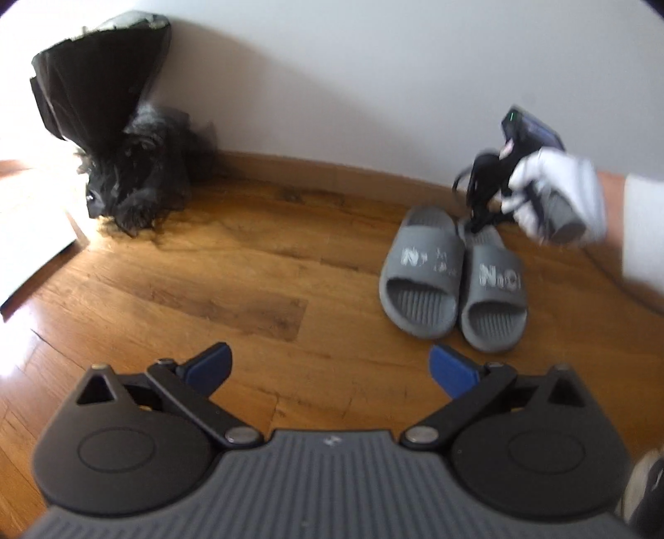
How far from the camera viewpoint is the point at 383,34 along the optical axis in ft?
1.117

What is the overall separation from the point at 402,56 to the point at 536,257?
0.436m

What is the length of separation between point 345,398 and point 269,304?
0.154 meters

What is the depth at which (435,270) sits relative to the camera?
14.55 inches

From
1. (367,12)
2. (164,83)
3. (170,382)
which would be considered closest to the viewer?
(170,382)

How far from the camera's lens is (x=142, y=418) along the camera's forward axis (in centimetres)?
5.7

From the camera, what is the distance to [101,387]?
0.235 feet

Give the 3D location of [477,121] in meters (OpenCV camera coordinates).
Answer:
(0.229, -0.242, 0.409)

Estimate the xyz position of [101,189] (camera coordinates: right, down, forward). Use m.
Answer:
(-0.423, -0.148, 0.418)

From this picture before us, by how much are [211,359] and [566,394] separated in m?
0.130

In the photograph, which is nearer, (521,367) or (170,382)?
(170,382)

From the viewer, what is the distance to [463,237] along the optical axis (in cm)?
48.0

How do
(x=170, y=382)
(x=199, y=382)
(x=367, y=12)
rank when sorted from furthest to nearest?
(x=367, y=12) → (x=199, y=382) → (x=170, y=382)

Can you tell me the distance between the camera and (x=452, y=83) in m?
0.374

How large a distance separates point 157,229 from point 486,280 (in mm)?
517

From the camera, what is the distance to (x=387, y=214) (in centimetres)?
53.3

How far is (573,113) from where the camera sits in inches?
13.30

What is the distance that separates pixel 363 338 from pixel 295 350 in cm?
8.4

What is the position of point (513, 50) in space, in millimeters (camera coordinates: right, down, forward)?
(265, -328, 304)

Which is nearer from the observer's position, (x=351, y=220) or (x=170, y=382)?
(x=170, y=382)

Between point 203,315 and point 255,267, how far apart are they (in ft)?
0.341

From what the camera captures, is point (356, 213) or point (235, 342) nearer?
point (235, 342)

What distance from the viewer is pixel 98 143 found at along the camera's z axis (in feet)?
1.205
